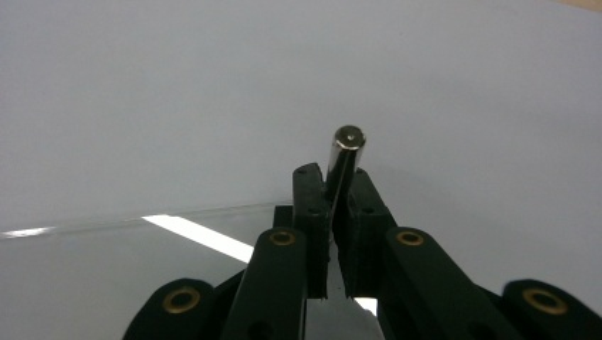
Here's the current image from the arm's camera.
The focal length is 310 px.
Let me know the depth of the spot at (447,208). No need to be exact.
5 inches
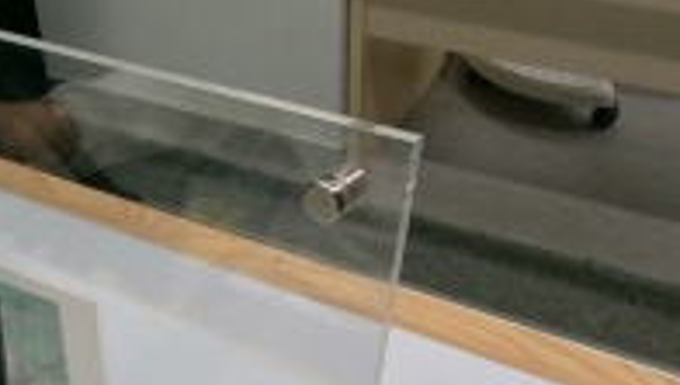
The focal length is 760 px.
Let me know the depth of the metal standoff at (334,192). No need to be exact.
6 inches
